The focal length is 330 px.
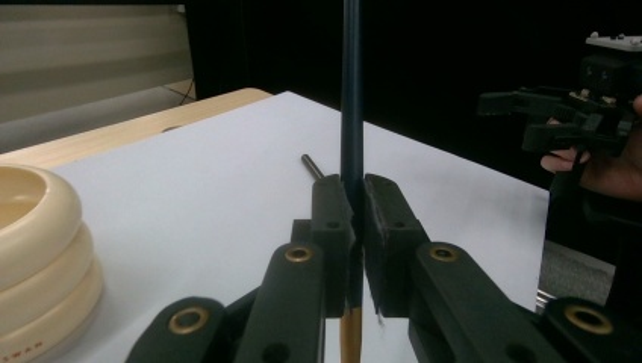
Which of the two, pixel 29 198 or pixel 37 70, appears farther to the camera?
pixel 37 70

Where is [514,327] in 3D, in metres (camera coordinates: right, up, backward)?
(0.026, -0.020, -0.044)

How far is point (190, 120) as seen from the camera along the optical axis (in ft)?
1.816

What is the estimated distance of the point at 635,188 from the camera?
0.316 meters

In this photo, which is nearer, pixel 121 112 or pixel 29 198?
pixel 29 198

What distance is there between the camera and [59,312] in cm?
21.0

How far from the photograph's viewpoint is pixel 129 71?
5.002 ft

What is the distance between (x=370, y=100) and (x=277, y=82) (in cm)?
46.9

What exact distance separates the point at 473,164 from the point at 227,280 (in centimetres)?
42.1

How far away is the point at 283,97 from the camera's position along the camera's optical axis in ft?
2.129

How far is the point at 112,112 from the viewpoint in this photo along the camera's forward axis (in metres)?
1.650

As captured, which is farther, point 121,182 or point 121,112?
point 121,112

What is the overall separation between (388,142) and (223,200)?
29.5 cm

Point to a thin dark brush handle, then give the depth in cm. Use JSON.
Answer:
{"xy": [350, 91], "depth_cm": 9.5}

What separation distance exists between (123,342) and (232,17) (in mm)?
1397

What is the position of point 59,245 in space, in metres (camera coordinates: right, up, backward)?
(-0.155, -0.038, -0.194)

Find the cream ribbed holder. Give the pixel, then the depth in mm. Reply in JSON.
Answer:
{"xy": [37, 250], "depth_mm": 181}

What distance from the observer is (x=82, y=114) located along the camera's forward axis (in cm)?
151.3

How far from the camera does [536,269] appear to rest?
0.345m
